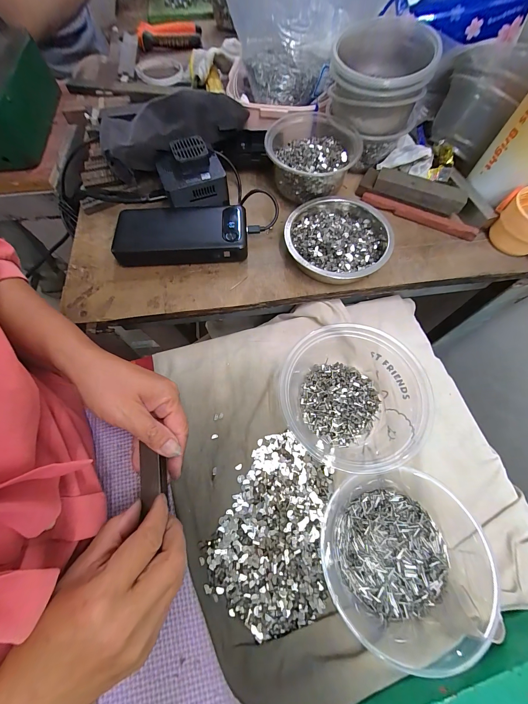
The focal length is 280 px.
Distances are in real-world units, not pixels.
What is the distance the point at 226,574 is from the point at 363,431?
179 millimetres

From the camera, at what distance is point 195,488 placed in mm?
260

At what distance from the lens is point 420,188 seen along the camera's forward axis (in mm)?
347

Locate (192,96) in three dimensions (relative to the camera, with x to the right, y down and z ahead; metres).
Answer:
(-0.092, -0.329, 0.355)

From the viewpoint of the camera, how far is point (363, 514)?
0.245 metres

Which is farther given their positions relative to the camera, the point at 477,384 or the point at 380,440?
the point at 477,384

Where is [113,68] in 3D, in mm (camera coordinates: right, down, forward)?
(-271, -511, 496)

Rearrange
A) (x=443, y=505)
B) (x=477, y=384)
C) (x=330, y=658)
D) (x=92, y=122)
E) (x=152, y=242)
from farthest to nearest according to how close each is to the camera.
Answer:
(x=477, y=384) → (x=92, y=122) → (x=152, y=242) → (x=443, y=505) → (x=330, y=658)

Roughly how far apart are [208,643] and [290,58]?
2.085ft

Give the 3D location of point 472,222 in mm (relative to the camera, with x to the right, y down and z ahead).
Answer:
(265, -164, 349)

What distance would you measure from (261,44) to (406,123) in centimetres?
22.1

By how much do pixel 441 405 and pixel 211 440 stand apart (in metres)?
0.253

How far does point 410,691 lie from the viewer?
18.5cm

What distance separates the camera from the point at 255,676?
7.75 inches

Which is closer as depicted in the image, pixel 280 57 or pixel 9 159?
pixel 280 57

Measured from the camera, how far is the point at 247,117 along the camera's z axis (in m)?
0.384

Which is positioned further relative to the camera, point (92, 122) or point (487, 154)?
point (92, 122)

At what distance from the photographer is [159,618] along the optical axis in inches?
7.16

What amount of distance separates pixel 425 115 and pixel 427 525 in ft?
1.740

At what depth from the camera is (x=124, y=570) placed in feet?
0.574

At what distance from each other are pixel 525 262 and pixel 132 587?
0.513m

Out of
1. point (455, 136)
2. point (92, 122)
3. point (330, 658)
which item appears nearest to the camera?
point (330, 658)

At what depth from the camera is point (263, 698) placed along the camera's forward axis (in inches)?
7.46
